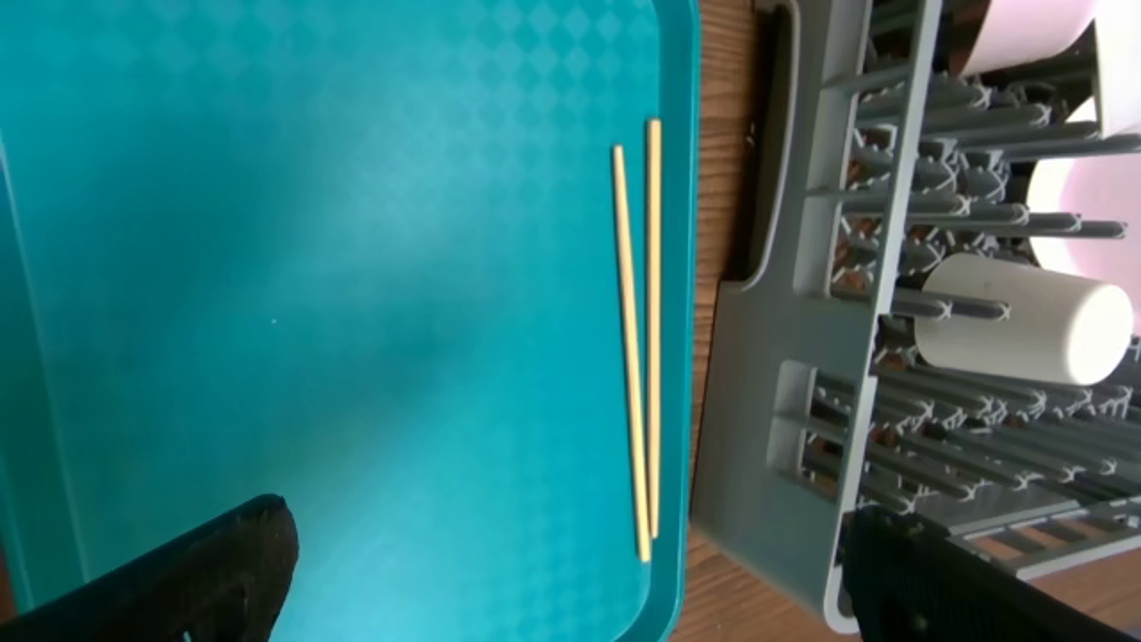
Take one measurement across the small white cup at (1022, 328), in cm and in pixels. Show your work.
Physical size ≈ 6.6 cm
Opposite edges: (1015, 379), (1031, 266)
Size in pixels = √((1031 - 1015)² + (379 - 266)²) = 114 px
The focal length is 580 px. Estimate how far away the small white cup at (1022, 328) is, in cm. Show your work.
Distance from the camera = focal length × physical size / size in pixels = 580 × 6.6 / 114 = 33.6 cm
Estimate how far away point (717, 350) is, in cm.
34.6
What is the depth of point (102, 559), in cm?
23.6
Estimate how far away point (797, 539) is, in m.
0.296
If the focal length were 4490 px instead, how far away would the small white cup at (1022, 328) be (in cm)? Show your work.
Distance from the camera = focal length × physical size / size in pixels = 4490 × 6.6 / 114 = 259.9 cm
